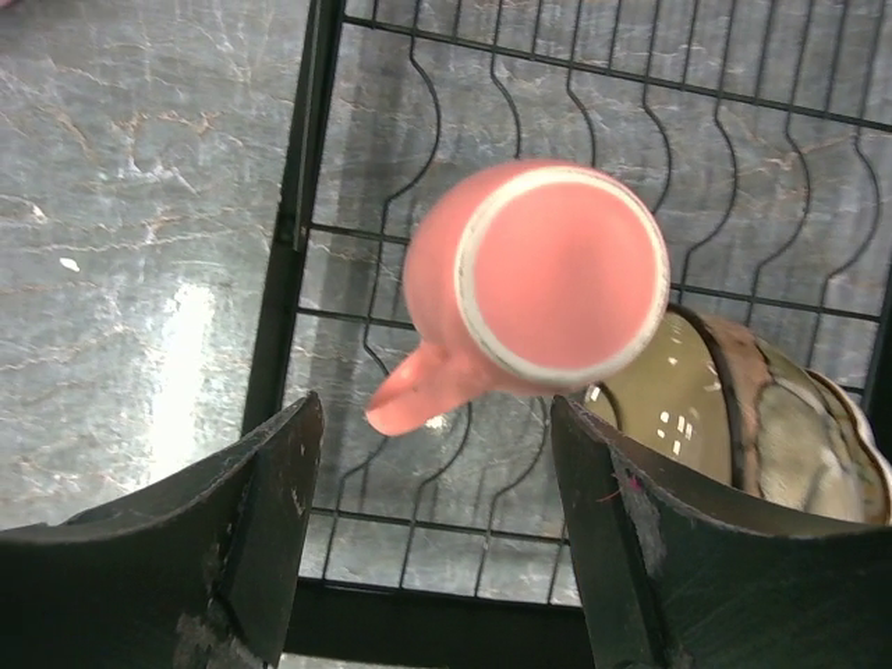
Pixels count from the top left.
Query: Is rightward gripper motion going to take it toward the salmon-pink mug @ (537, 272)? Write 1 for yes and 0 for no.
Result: 1
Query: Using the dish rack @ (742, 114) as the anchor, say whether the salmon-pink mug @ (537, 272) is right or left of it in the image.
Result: left
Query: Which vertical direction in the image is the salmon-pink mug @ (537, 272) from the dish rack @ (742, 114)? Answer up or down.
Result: down
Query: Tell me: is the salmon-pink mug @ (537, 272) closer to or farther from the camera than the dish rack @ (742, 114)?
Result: closer
